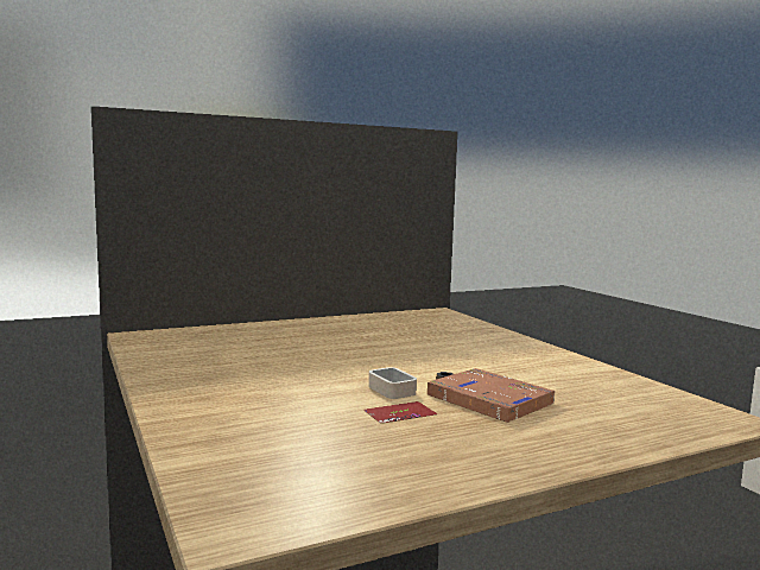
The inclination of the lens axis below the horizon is 9°.
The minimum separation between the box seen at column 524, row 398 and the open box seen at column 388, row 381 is 16 mm.
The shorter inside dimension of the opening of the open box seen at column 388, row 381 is 41 mm.
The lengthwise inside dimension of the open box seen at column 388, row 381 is 63 mm.
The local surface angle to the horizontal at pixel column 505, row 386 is 0°.
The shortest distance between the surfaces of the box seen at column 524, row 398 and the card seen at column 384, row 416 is 32 mm.
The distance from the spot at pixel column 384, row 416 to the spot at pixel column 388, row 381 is 80 mm.
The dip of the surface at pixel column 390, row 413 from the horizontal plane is 0°.
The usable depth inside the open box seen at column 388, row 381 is 19 mm.
